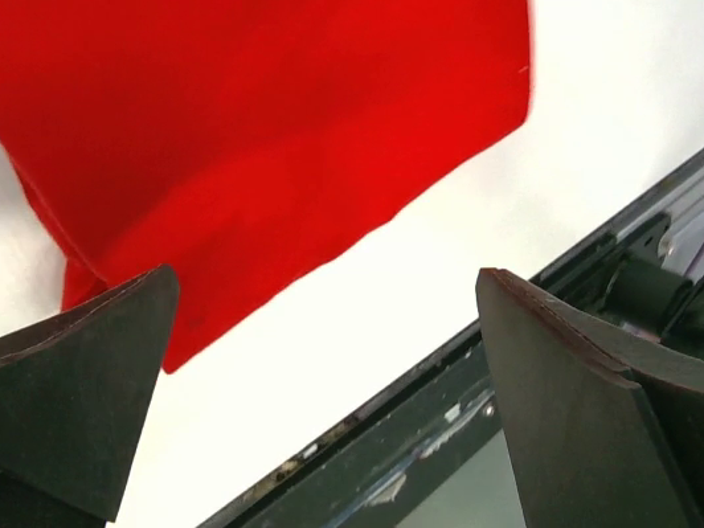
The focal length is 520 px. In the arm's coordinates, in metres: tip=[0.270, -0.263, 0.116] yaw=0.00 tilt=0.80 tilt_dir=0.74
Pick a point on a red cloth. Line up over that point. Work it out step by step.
Red cloth: at (220, 81)
Where the gripper would land: (205, 198)
Gap right in the image ~ 0.010 m
Gap up in the image ~ 0.048 m
Image right, in the arm's axes = (cos(yaw), sin(yaw)) = (cos(0.00), sin(0.00)) = (1.000, 0.000)
Image up, in the arm's axes = (-sin(yaw), cos(yaw)) = (0.000, 1.000)
Move = gap right * image right + gap up * image up = 0.010 * (1.000, 0.000) + 0.048 * (0.000, 1.000) = (0.010, 0.048) m
Goal = tip + move = (0.270, -0.263) + (0.010, 0.048) = (0.280, -0.215) m
Length of the move = sqrt(0.010**2 + 0.048**2) = 0.049 m
Lined up already (within 0.02 m)? 0.049 >= 0.02, so no
